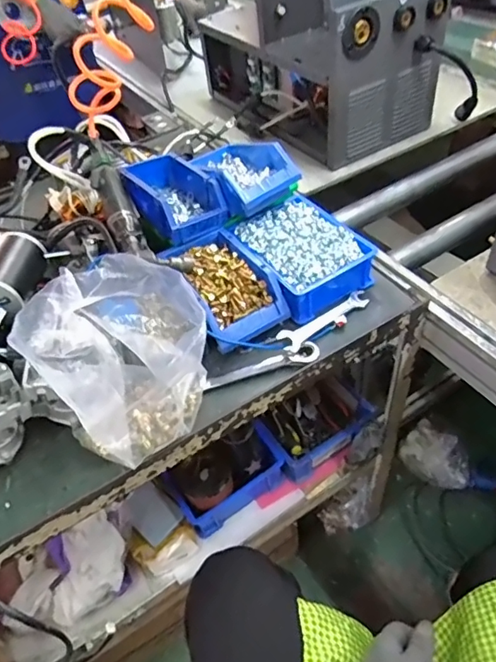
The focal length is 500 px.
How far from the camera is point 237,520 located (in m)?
0.942

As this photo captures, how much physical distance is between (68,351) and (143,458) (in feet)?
0.487

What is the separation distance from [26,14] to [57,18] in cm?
8.3

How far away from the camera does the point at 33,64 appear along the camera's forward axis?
4.679ft

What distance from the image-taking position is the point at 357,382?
102.0cm

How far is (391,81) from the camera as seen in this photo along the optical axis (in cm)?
94.5

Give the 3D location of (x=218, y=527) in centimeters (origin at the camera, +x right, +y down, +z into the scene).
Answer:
(-5.4, 36.5, 92.7)

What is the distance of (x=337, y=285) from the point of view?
2.397ft

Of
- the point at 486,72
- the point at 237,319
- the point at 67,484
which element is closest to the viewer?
the point at 67,484

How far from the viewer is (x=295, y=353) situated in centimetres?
66.1

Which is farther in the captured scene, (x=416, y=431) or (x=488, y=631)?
(x=416, y=431)

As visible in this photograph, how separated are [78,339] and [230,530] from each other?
54.5cm

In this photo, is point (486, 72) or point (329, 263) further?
point (486, 72)

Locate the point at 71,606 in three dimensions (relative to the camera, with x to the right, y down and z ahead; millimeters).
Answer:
(-270, 421, 766)

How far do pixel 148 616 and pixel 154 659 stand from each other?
1.005 feet

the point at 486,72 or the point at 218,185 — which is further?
the point at 486,72

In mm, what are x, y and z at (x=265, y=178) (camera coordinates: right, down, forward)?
(28, -233, 762)

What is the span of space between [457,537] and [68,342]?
40.46 inches

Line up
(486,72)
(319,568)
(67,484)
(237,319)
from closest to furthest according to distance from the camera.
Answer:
(67,484)
(237,319)
(319,568)
(486,72)

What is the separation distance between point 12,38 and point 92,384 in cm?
123.4

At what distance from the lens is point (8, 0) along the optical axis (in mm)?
1341

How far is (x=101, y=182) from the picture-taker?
73.8 centimetres

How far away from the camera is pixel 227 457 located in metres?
0.894
